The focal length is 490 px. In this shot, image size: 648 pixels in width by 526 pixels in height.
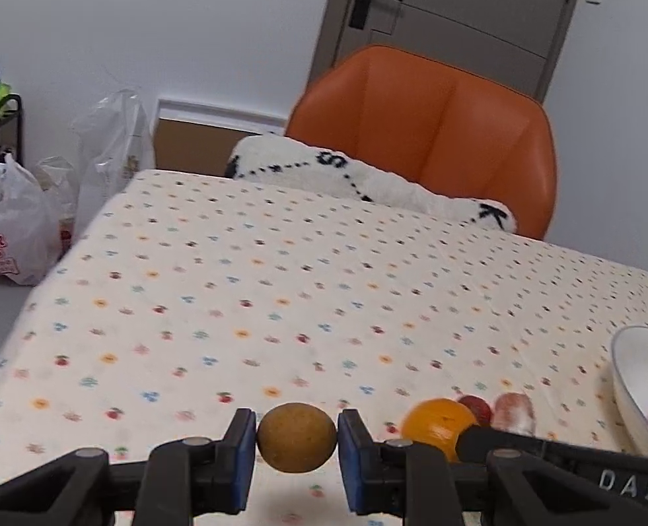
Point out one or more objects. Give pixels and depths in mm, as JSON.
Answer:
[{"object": "brown fruit", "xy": [296, 436], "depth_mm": 141}, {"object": "desk", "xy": [239, 293], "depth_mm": 328}]

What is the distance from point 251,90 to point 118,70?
0.477 meters

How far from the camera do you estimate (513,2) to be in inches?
60.50

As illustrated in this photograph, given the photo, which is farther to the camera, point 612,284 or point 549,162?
point 549,162

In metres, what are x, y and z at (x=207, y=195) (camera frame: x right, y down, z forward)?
(-0.110, -0.065, 0.454)

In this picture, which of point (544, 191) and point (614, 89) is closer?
point (544, 191)

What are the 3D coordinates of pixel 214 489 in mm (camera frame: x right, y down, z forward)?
(-24, 49, 97)

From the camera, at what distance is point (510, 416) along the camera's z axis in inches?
9.21

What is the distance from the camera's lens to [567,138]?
1581 mm

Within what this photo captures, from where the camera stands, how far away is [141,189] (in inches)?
16.93

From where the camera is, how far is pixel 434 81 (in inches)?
33.85

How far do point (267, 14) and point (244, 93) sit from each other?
0.295 metres

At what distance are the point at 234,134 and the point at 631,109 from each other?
4.265 feet

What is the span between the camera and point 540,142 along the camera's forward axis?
30.56 inches

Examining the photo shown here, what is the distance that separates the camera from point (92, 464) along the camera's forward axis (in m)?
0.086

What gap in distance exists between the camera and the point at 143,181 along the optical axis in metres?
0.451

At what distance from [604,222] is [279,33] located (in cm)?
121.9

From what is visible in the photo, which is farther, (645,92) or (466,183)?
(645,92)
